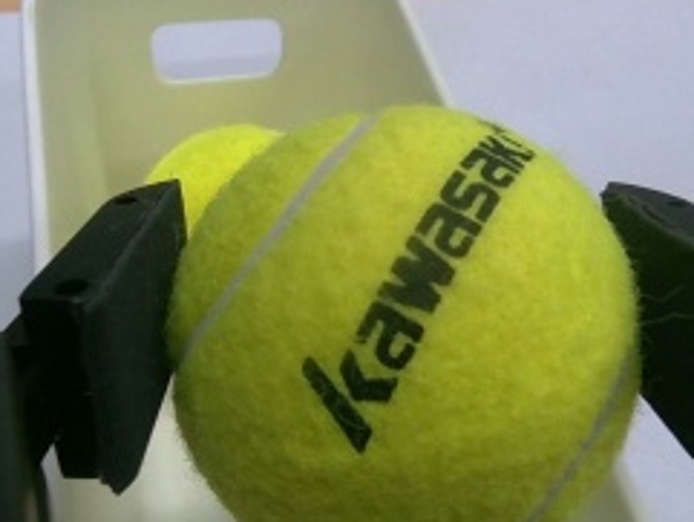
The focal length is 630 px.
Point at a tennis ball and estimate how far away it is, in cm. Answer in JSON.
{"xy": [404, 330], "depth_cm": 7.5}
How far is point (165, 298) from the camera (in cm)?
9.8
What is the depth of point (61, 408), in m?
0.079
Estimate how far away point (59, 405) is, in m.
0.079
